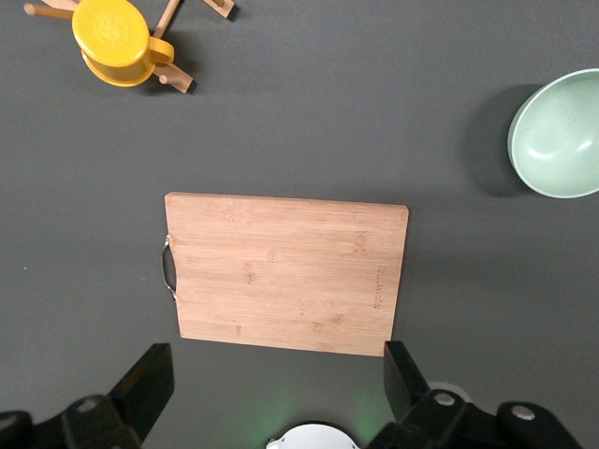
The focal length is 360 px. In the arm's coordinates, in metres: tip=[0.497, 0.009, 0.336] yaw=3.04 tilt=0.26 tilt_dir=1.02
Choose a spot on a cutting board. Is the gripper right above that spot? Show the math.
Cutting board: pixel (277, 271)
Going straight down, the gripper lands at: (323, 193)
Gap right in the image ≈ -0.066 m
Gap up in the image ≈ -0.113 m
Image right, in the arm's axes = (cos(yaw), sin(yaw)) = (cos(3.04), sin(3.04)) = (-0.995, 0.101)
Image up, in the arm's axes = (-sin(yaw), cos(yaw)) = (-0.101, -0.995)
Move = gap right × image right + gap up × image up = -0.066 × (-0.995, 0.101) + (-0.113) × (-0.101, -0.995) = (0.077, 0.106) m
Goal = tip + move = (0.497, 0.009) + (0.077, 0.106) = (0.574, 0.115) m
Distance to move = √(0.077² + 0.106²) = 0.131 m
Lined up (within 0.02 m)? 0.131 ≥ 0.02, so no
